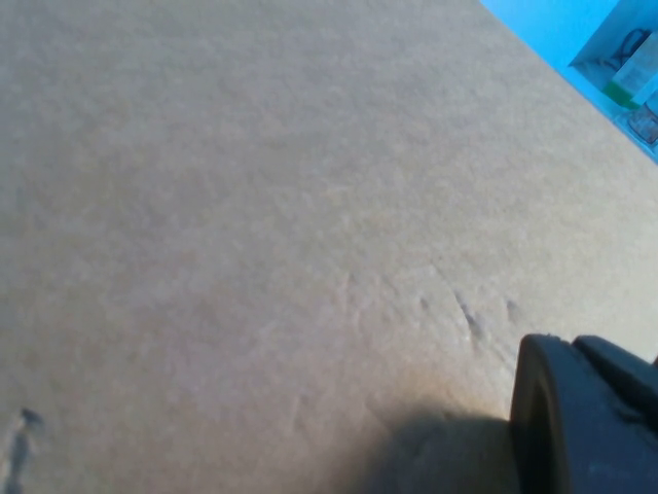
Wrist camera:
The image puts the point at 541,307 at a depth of 5.9 in.
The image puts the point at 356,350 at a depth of 4.9 in.
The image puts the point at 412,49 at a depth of 8.2 in.
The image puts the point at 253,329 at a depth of 4.7 in.
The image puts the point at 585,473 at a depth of 3.0 in.
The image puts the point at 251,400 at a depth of 4.4 in.
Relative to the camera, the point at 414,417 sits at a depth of 4.7 in.
